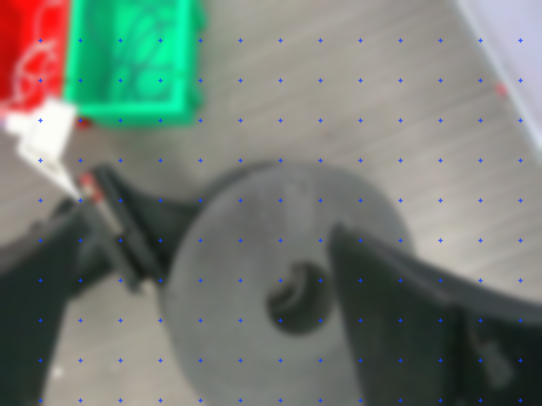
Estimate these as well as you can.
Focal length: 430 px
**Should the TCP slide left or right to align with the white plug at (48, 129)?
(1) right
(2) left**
2

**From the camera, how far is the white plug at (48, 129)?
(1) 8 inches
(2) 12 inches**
2

